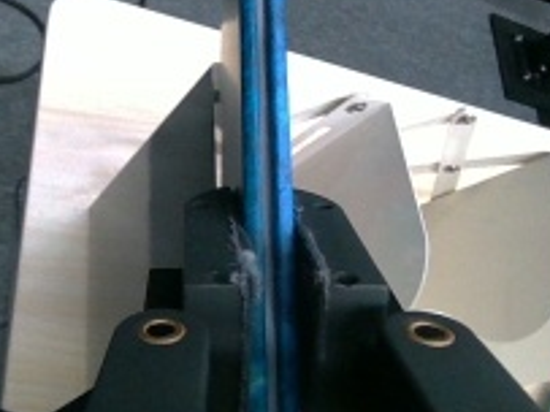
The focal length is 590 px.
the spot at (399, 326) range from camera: 7.4 cm
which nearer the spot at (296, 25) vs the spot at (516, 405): the spot at (516, 405)
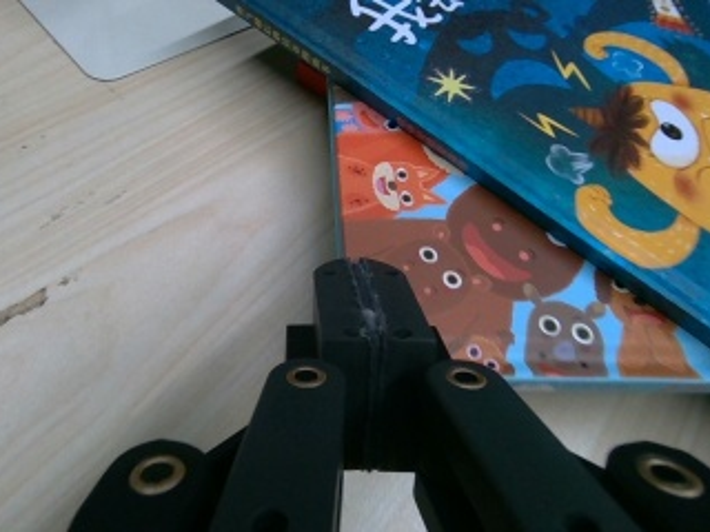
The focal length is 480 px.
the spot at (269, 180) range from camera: 18.2 cm
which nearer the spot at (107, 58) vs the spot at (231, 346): the spot at (231, 346)
